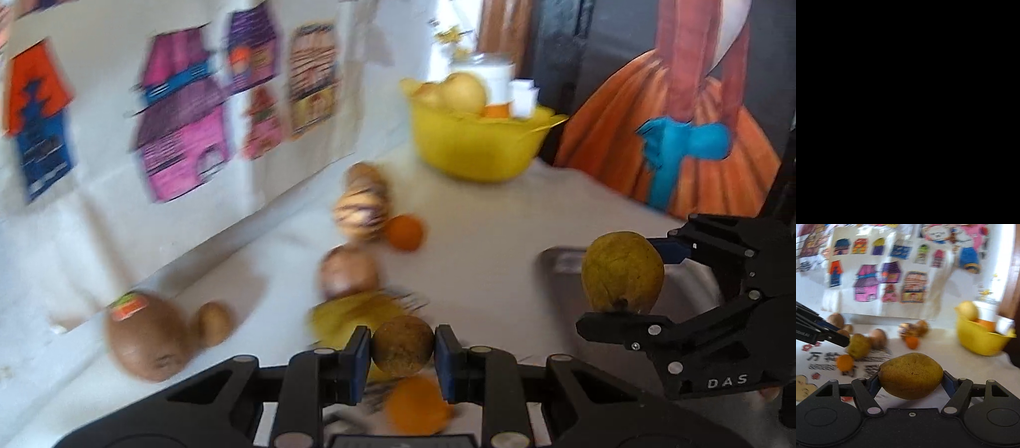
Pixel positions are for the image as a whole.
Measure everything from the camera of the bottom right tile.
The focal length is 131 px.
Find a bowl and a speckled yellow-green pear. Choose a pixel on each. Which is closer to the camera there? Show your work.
Bowl: pixel (980, 341), depth ≈ 31.7 cm
Speckled yellow-green pear: pixel (911, 375), depth ≈ 10.8 cm
Comparison: 10.8 < 31.7
Closer: speckled yellow-green pear
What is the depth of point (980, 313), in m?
0.317
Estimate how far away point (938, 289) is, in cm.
38.8
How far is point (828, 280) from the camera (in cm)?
29.1
